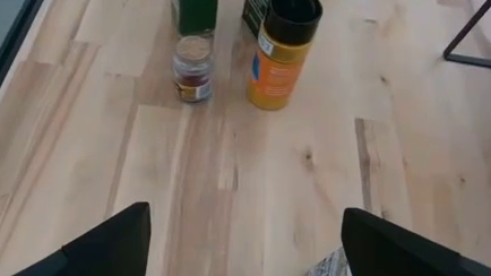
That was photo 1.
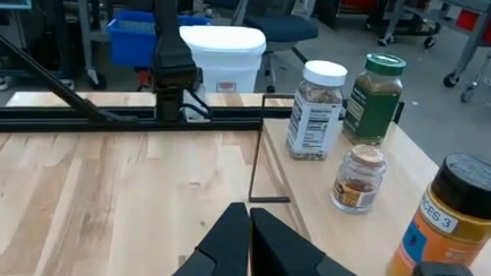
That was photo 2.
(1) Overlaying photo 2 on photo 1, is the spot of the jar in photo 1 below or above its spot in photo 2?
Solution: Above.
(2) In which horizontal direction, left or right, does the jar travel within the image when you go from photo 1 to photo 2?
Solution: Right.
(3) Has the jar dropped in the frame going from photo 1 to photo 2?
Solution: Yes.
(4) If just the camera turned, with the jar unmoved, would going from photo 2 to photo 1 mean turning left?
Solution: No.
